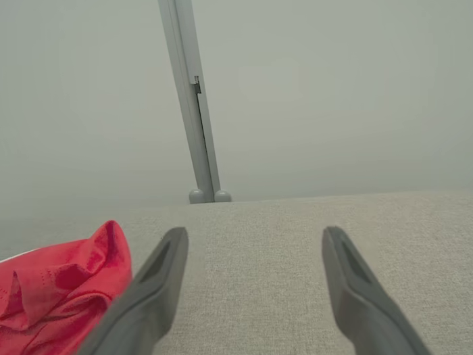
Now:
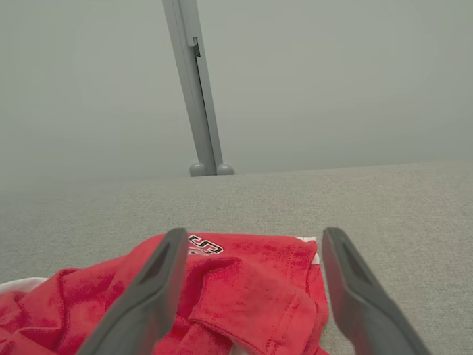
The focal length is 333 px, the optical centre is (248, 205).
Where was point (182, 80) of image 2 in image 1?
[183, 113]
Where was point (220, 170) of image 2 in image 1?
[218, 196]
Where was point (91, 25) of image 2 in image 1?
[100, 63]
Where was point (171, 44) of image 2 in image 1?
[174, 81]
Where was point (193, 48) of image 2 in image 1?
[194, 85]
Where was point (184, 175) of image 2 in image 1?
[184, 202]
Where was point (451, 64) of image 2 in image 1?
[429, 100]
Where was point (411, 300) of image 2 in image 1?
hidden
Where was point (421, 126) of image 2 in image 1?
[405, 156]
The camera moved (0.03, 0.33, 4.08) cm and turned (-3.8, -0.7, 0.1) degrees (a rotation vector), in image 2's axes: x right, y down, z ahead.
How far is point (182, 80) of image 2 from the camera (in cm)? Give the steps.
Match in image 1: (183, 113)
Lens distortion: small
Corrected for the turn = (183, 113) rotated by (3.8, 0.7, -0.1) degrees = (186, 89)
Disparity in y = 89 - 80 = 9 px, too small to triangulate
Estimated depth ≈ 67.1 cm
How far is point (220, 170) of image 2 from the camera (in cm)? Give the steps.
Match in image 1: (218, 196)
Lens distortion: small
Corrected for the turn = (218, 196) rotated by (3.8, 0.7, -0.1) degrees = (222, 174)
Disparity in y = 174 - 170 = 4 px, too small to triangulate
Estimated depth ≈ 76.6 cm
